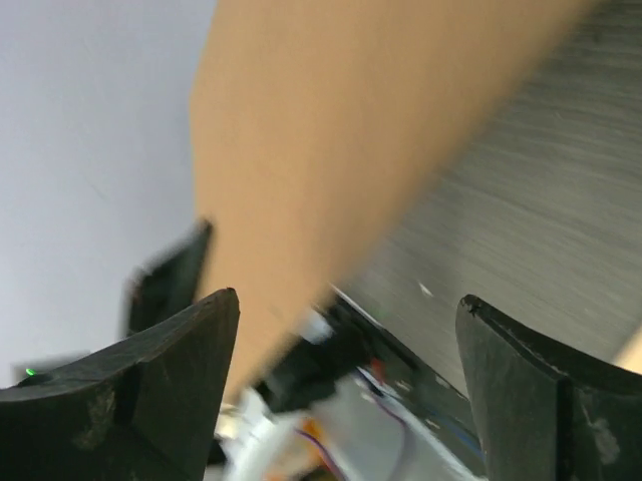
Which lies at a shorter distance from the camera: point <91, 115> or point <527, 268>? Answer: Point <527, 268>
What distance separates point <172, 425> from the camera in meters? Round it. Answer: 0.10 m
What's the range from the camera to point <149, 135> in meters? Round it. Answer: 0.63 m
